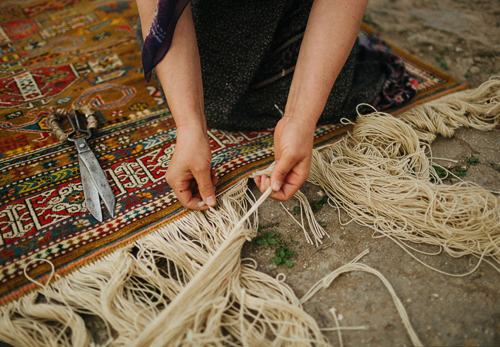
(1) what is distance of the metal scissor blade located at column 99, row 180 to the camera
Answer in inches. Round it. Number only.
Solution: 23
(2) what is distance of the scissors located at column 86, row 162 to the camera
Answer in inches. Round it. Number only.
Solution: 24
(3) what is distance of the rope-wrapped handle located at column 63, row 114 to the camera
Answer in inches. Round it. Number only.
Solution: 28
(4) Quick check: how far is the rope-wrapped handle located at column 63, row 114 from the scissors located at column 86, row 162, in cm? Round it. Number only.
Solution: 16
